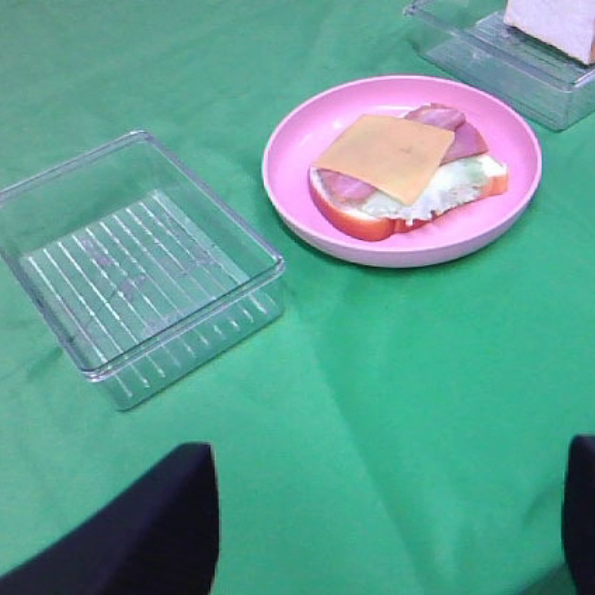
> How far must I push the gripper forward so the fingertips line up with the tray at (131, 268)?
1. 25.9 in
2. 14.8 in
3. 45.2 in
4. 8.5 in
2. 14.8 in
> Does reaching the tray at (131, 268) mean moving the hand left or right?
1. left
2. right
1. left
